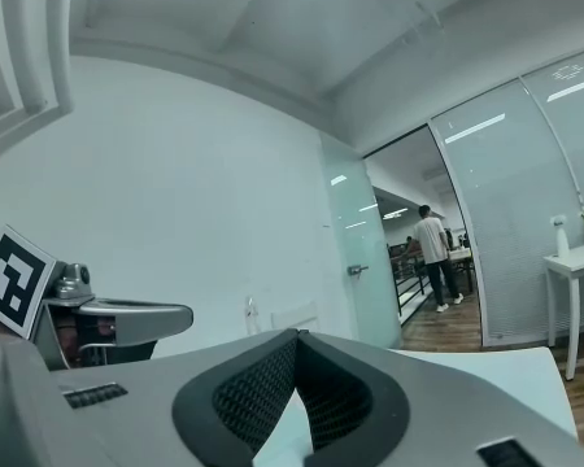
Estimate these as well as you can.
1. Say whether the spot at (412, 292) sits closer to the lens than the spot at (192, 126) does. True or false?
false
2. Say whether the spot at (314, 87) sits closer to the lens than the spot at (393, 66) does. True or false?
false
3. Say whether the spot at (286, 171) sits closer to the lens than the spot at (465, 304) does. True or false?
true
4. how far away is the spot at (194, 179) from the camera in this shot
(in centimeters) Tell me briefly.
About 101 centimetres from the camera.
5. Between the spot at (412, 292) and the spot at (286, 171), what's the distance? (in centimeters) Tell me briefly.
About 358 centimetres, straight-line.
